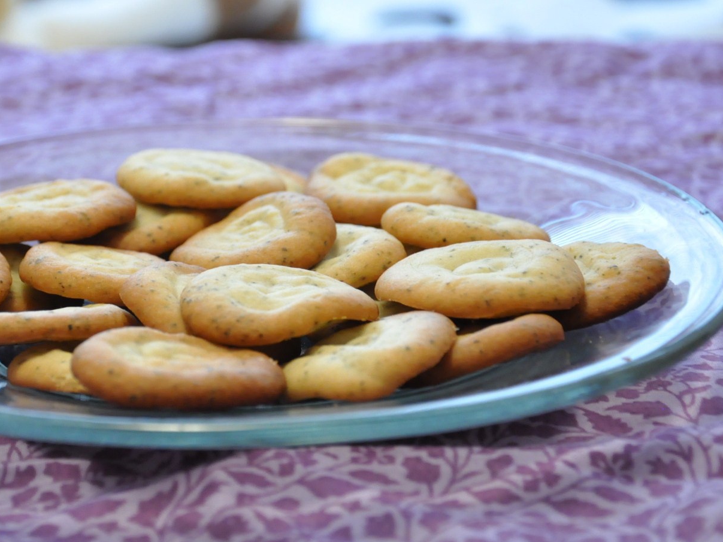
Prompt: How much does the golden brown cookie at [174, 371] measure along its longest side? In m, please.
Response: 0.048 m

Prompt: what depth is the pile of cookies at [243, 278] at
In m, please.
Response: 0.425 m

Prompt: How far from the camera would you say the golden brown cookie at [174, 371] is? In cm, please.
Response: 38.4 cm

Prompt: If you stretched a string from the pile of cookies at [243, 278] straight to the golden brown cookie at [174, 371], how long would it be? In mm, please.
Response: 47 mm

